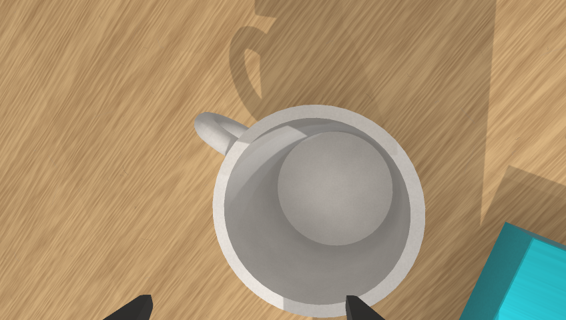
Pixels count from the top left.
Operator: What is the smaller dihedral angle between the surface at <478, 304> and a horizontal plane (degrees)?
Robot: 90°
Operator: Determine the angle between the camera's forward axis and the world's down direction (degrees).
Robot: 14°
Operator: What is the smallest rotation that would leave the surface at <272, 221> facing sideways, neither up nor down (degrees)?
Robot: 2°
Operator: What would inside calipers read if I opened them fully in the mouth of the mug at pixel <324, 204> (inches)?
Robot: 2.8 in
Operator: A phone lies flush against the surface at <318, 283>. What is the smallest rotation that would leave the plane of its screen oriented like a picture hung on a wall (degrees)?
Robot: 1°
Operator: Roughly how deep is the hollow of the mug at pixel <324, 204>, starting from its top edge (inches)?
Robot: 3.1 in
